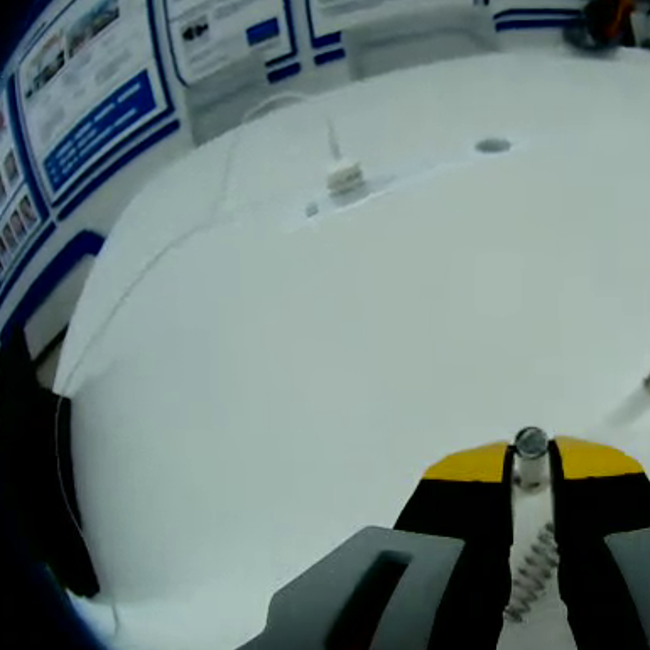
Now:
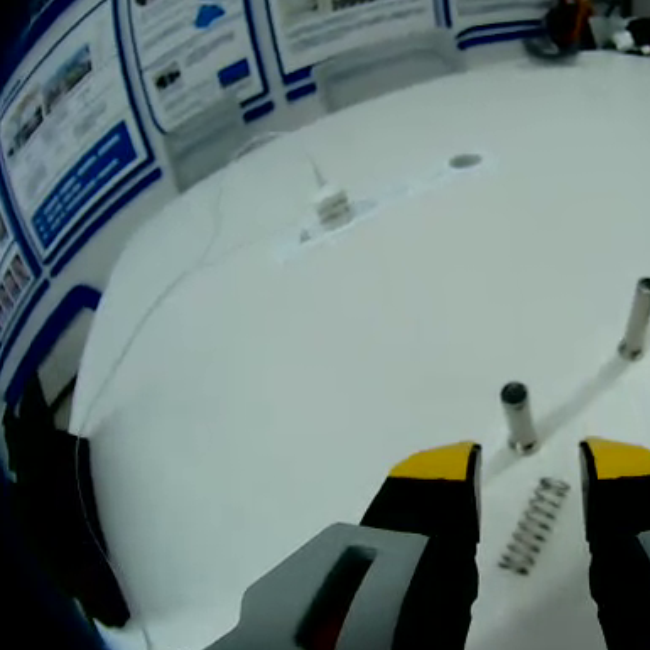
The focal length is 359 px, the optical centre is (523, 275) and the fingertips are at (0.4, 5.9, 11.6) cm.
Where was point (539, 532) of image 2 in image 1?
[546, 569]
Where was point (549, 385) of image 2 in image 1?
[566, 414]
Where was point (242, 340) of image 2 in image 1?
[237, 315]
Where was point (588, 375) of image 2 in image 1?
[609, 407]
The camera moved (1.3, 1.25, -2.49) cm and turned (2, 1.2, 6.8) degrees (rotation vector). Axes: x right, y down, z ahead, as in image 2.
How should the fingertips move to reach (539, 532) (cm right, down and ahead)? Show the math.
In image 1: (546, 569)
Lens distortion: too large to triangulate
Estimated depth ≈ 13.7 cm
Right of the camera ≈ 0.8 cm
Down from the camera ≈ 12.1 cm
From the fingertips = (right, down, depth) - fingertips = (0.8, 12.1, 13.7) - (0.4, 5.9, 11.6) = (0.4, 6.2, 2.1) cm
Between the fingers? no
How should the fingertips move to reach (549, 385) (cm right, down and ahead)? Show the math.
In image 1: (566, 414)
Lens distortion: too large to triangulate
Estimated depth ≈ 20.0 cm
Right of the camera ≈ 1.5 cm
Down from the camera ≈ 6.3 cm
From the fingertips = (right, down, depth) - fingertips = (1.5, 6.3, 20.0) - (0.4, 5.9, 11.6) = (1.1, 0.4, 8.4) cm
Between the fingers? no
